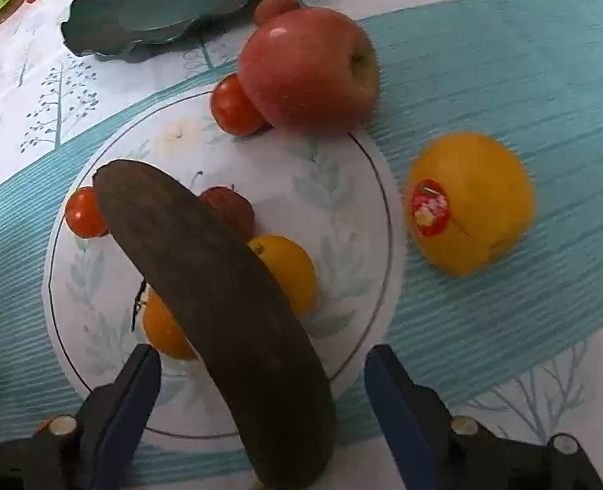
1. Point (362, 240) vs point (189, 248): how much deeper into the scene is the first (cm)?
5.9 centimetres
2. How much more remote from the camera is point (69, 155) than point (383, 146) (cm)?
3.8 centimetres
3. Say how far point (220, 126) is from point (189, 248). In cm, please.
10.1 centimetres
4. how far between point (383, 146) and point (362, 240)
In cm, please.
5.2 centimetres
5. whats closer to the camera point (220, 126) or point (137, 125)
point (220, 126)
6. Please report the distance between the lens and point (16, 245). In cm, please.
20.2 centimetres
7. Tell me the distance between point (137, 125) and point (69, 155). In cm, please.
5.7 centimetres
